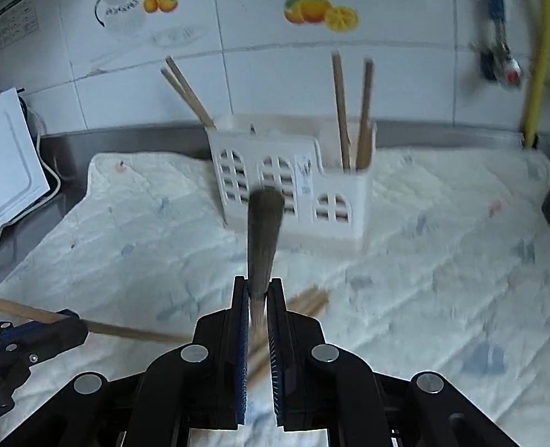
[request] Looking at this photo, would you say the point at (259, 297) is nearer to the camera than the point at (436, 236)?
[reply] Yes
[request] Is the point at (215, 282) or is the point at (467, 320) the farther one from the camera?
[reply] point at (215, 282)
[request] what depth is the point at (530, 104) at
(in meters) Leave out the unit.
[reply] 0.355
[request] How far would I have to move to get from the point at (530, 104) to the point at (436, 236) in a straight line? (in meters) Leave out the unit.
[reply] 0.237
